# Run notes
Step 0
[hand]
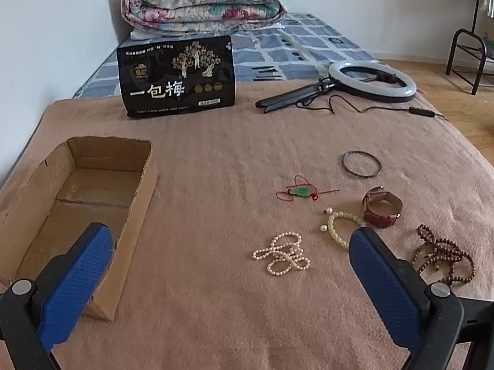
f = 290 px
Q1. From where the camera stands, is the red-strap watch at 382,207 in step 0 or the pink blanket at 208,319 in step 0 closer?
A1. pink blanket

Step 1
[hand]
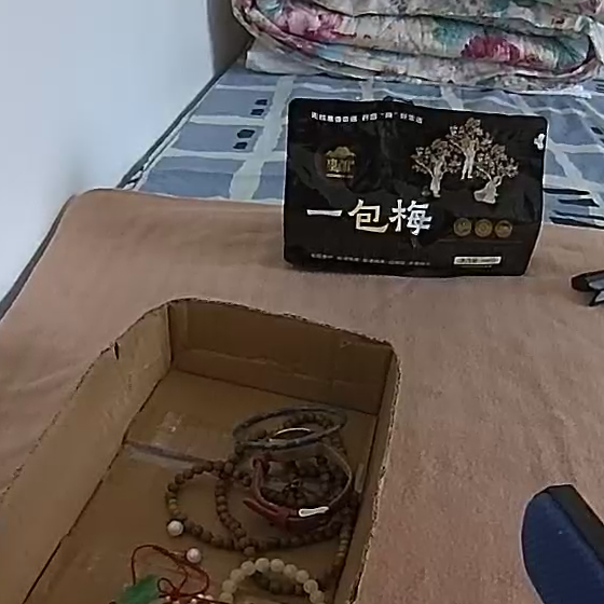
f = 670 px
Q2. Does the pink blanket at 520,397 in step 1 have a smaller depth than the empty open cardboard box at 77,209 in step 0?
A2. no

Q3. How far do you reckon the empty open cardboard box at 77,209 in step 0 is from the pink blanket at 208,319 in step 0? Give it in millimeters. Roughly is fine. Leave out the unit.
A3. 245

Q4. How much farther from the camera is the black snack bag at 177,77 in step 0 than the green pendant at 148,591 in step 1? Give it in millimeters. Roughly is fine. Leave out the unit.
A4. 245

